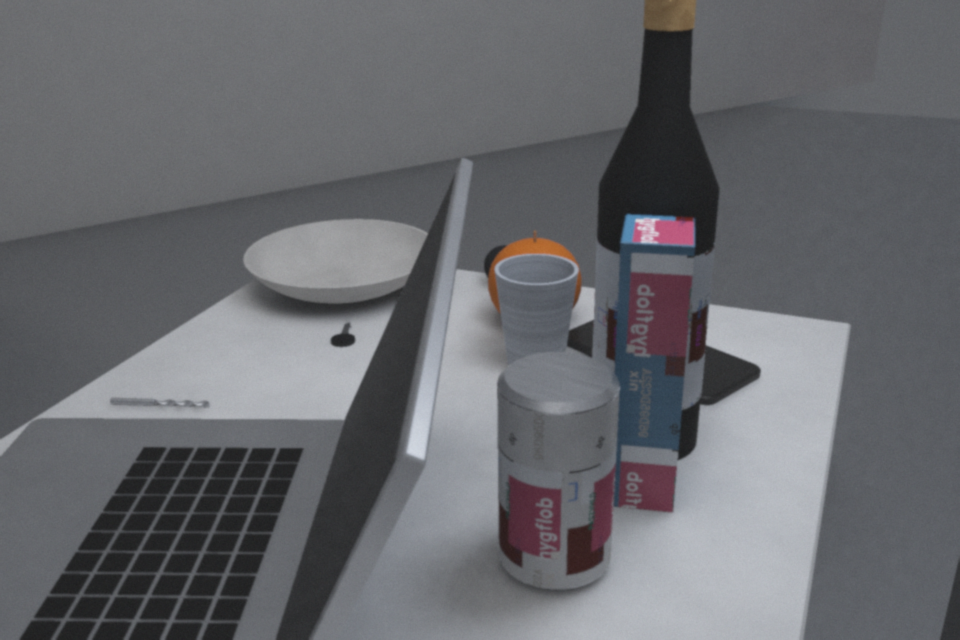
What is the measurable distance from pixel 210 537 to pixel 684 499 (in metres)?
0.297

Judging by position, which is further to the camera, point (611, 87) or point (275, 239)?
point (611, 87)

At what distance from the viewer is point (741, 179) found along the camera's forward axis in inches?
149.88

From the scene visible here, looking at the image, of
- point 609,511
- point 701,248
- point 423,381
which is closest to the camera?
point 423,381

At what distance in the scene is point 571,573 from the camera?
1.786 feet

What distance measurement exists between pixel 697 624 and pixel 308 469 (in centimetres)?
26.8

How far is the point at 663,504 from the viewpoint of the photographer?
61.6 cm

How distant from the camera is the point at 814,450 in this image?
2.233 feet

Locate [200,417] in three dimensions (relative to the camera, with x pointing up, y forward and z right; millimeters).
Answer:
(-73, 735, -210)

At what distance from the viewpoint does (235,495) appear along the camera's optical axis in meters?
0.622

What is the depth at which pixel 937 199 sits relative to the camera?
11.629 feet

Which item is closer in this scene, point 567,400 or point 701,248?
point 567,400

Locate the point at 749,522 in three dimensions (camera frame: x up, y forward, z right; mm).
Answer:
(-126, 608, 167)

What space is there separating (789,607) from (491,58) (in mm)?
3750

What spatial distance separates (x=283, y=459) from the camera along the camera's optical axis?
657 mm

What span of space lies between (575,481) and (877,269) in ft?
8.848

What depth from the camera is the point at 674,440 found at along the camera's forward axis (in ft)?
1.953
